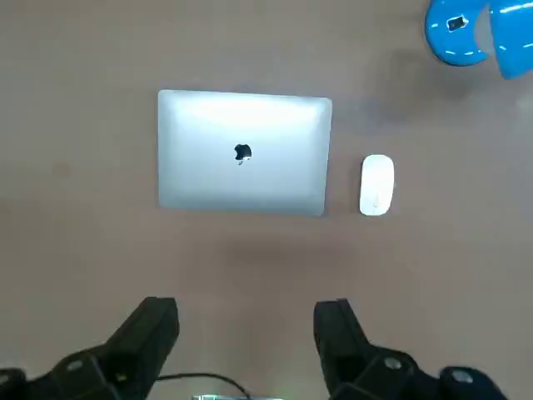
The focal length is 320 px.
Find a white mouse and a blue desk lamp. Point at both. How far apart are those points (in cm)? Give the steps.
White mouse: at (376, 186), depth ≈ 58.5 cm
Blue desk lamp: at (454, 34), depth ≈ 53.6 cm
Offset across the image ≈ 27.7 cm
Depth offset = 58.5 − 53.6 = 4.9 cm
Straight-line distance = √(offset across the image² + depth offset²) = √(27.7² + 4.9²) = 28.1 cm
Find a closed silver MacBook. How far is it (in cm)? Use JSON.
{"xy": [243, 152], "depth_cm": 57.5}
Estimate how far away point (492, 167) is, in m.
0.592
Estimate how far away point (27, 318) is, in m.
0.641
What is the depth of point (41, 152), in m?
0.579
